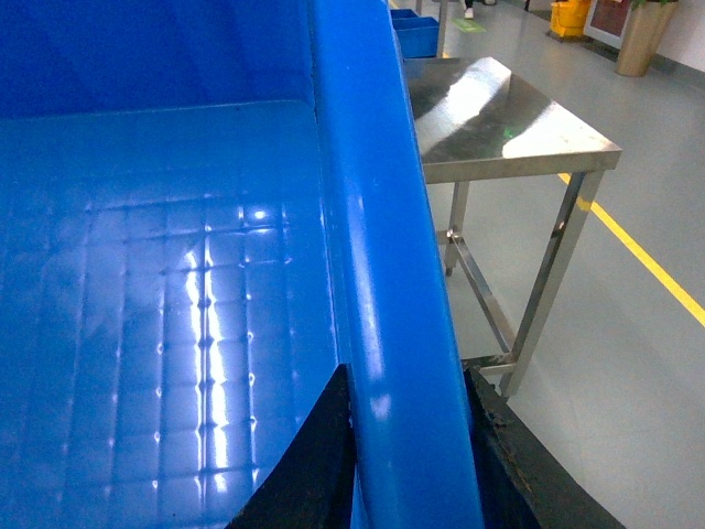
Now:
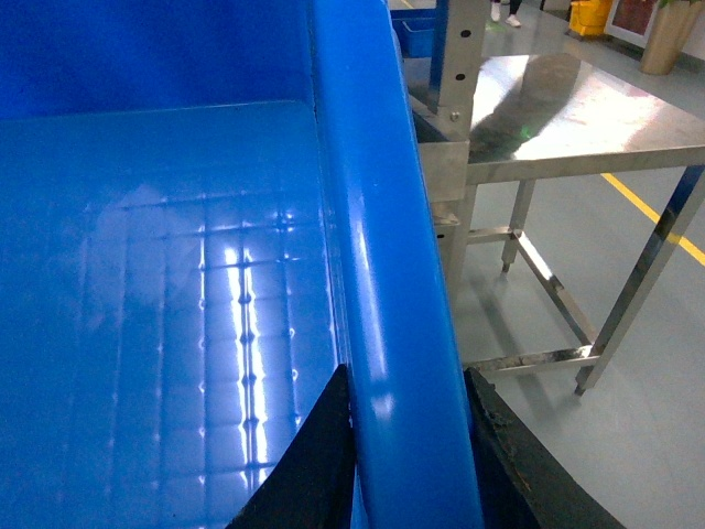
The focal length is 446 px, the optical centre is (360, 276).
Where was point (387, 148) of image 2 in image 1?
moved
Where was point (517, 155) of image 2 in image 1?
hidden
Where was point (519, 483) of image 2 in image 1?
on the gripper
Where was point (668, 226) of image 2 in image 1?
[563, 231]
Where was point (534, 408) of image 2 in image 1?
hidden
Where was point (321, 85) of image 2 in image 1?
on the gripper
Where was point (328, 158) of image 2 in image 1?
on the gripper
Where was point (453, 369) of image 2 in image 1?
on the gripper
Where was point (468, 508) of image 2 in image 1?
on the gripper
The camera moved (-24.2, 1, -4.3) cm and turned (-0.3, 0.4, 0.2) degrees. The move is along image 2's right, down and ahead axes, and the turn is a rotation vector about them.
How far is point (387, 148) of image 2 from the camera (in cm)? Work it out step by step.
Match in image 1: it moved, so can't triangulate
Depth ≈ 8.4 cm
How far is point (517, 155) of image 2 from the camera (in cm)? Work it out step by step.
Match in image 1: hidden, so can't triangulate
Depth ≈ 79.4 cm
